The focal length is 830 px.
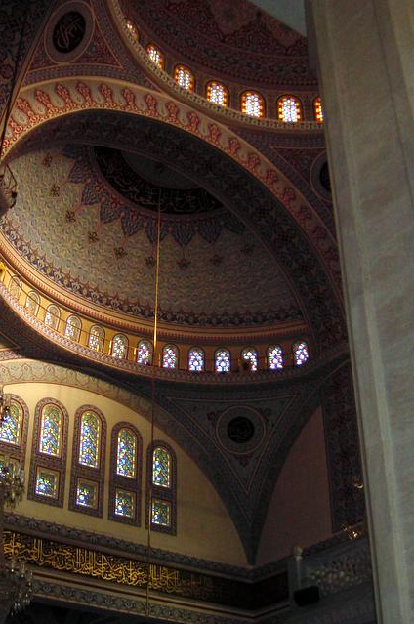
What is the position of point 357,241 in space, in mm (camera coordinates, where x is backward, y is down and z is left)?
(-2234, -188, -404)

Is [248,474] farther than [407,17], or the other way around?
[248,474]

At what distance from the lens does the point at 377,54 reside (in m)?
2.48

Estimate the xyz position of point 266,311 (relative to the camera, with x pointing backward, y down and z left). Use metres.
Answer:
(-11.76, -0.01, -0.84)

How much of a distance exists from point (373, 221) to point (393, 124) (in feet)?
0.96

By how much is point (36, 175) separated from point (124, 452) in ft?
12.0

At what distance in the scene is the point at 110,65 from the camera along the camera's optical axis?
28.4ft

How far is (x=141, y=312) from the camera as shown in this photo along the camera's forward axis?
11.5 m

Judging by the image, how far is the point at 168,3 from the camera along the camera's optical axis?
33.1ft

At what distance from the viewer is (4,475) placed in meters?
5.43

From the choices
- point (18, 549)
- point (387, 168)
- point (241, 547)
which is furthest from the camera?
point (241, 547)

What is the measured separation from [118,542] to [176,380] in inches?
94.1

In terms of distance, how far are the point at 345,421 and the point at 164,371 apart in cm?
274

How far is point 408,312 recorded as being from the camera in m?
2.01

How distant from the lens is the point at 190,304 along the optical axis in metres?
11.8

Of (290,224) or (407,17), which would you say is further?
(290,224)

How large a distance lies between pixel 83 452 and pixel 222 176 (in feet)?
12.3

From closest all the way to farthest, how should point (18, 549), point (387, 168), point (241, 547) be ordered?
point (387, 168) < point (18, 549) < point (241, 547)

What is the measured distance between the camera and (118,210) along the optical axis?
37.3 ft

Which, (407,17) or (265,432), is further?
(265,432)

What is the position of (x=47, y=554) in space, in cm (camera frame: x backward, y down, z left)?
(-876, 259, 171)

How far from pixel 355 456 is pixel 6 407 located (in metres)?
4.64

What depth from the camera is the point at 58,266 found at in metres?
10.8
